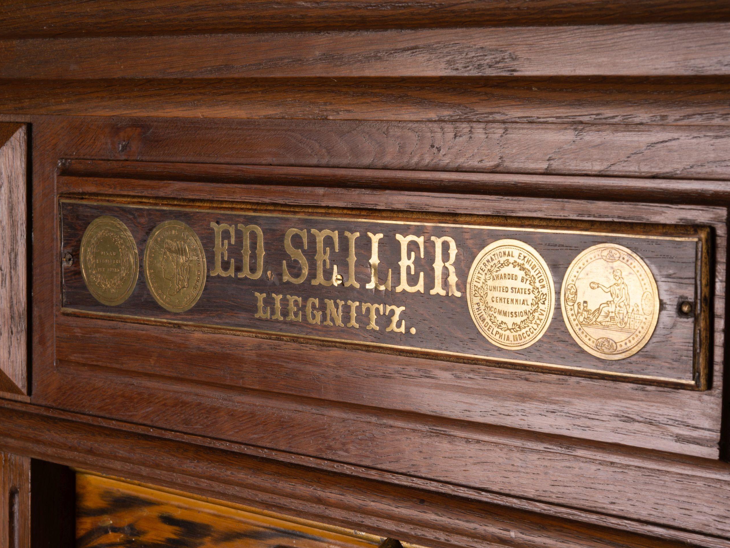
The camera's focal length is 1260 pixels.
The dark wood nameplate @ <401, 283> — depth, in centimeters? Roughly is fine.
The camera is 48 cm from the dark wood nameplate @ <401, 283>.

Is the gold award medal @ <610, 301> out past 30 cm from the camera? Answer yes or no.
Yes.

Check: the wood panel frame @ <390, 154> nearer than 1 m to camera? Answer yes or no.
Yes.

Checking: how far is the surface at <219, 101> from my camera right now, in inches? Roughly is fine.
I'd estimate 20 in.

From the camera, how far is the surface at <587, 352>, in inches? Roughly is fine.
It's roughly 18 in from the lens.

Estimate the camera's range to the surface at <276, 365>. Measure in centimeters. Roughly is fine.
The camera is 51 cm from the surface at <276, 365>.

